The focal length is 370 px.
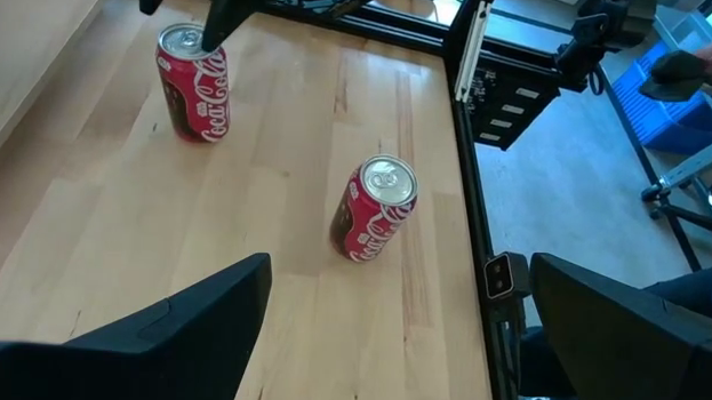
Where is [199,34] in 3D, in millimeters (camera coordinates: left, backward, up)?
(151, -359, 160)

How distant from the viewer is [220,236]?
15.53 inches

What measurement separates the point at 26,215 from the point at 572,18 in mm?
3535

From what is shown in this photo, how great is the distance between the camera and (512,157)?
5.944 ft

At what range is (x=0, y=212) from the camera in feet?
1.16

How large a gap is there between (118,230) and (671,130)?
2.70 m

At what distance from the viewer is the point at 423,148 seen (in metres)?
0.54

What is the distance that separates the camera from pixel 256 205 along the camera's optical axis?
424 millimetres

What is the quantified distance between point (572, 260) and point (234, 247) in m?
1.60

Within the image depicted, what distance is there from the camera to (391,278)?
419mm

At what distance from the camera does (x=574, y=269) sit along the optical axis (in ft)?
0.29

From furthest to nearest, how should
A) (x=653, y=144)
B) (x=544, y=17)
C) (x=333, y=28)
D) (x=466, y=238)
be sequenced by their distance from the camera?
(x=544, y=17)
(x=653, y=144)
(x=333, y=28)
(x=466, y=238)

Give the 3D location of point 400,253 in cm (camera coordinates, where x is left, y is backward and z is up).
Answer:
(-5.3, -43.9, -6.3)

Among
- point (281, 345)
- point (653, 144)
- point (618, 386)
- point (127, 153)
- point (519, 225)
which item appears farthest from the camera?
point (653, 144)

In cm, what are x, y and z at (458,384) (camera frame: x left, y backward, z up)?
(-10.7, -37.7, -19.1)

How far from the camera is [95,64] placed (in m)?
0.47

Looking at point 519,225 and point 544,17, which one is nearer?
point 519,225

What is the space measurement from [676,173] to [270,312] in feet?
7.44

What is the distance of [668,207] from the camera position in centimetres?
181.7

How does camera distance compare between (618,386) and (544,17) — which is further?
(544,17)

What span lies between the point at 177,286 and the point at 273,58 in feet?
1.17

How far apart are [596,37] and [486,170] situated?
111.3cm
